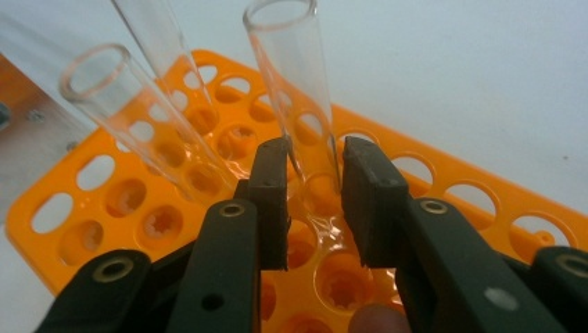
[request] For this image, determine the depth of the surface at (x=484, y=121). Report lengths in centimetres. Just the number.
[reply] 17.6
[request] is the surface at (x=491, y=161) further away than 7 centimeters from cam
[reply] yes
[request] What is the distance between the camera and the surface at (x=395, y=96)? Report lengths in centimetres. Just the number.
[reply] 19.3
